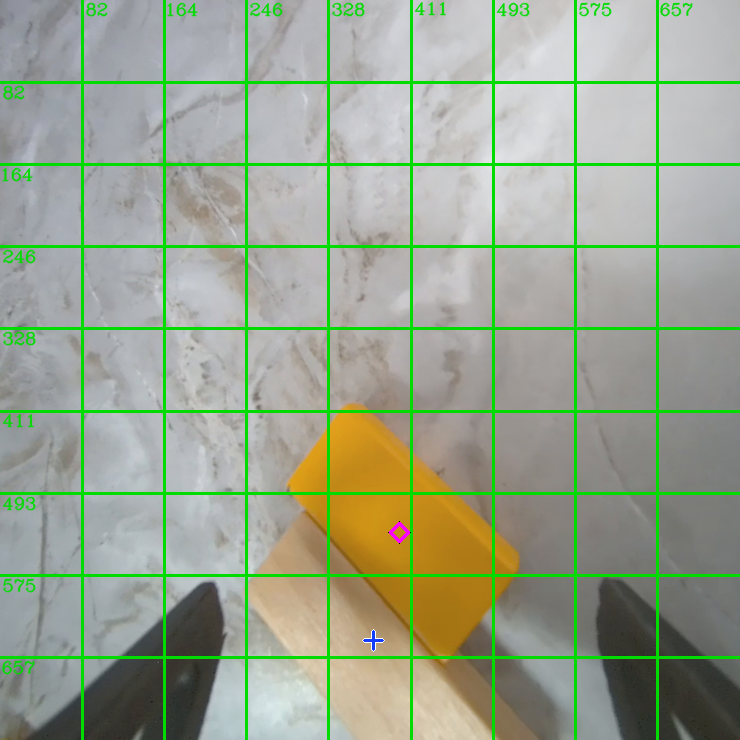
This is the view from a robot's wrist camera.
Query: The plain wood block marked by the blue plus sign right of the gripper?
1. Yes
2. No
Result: 2
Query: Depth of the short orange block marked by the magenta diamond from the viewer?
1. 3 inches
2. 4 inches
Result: 2
